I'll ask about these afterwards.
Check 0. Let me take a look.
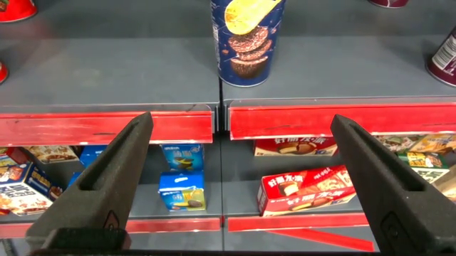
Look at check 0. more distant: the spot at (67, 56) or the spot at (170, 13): spot at (170, 13)
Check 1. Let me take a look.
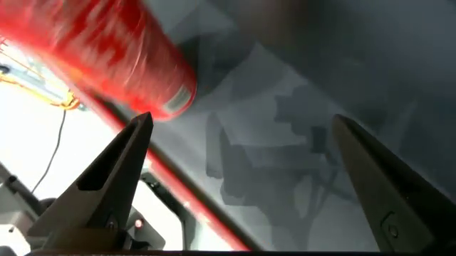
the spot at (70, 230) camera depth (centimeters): 6
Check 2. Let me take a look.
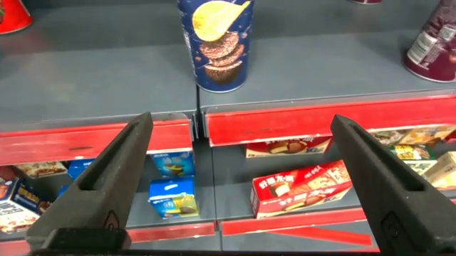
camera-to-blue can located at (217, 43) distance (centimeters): 23
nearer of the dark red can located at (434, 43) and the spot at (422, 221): spot at (422, 221)
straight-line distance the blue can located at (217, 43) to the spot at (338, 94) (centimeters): 15
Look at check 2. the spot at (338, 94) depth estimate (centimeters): 27
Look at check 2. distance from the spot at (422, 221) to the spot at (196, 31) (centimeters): 21
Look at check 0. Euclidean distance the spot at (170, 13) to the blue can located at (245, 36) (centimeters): 21
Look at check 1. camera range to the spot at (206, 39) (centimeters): 24
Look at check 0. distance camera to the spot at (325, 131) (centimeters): 29
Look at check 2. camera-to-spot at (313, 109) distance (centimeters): 27
